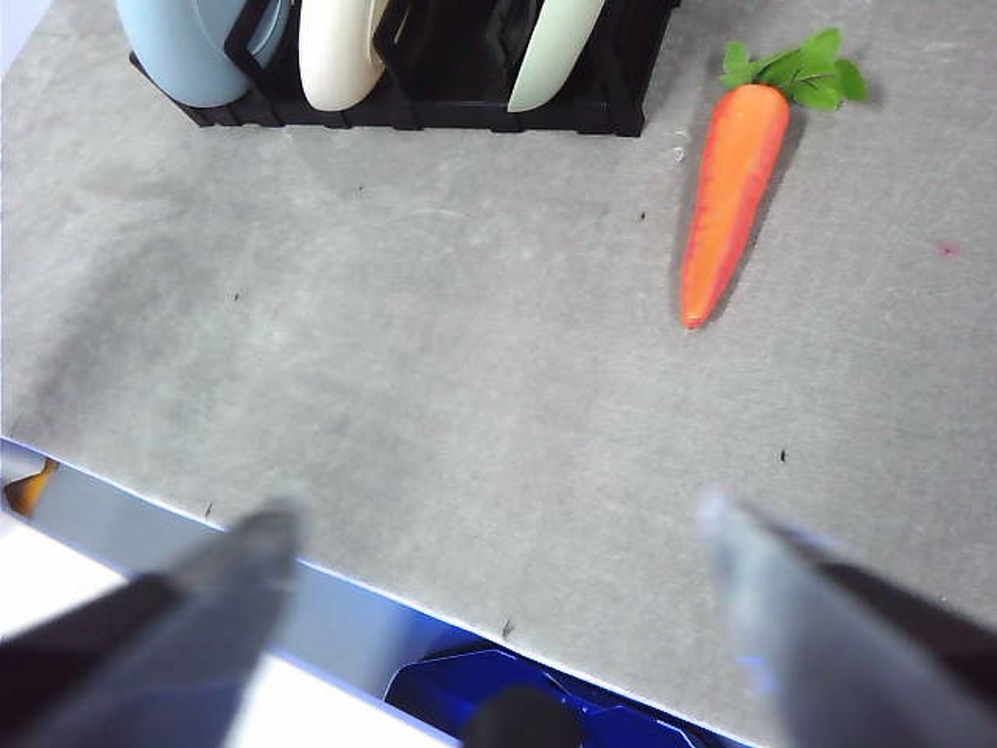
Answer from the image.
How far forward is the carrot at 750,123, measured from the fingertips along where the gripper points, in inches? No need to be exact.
About 11 in.
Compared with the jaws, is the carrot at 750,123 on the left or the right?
Right.
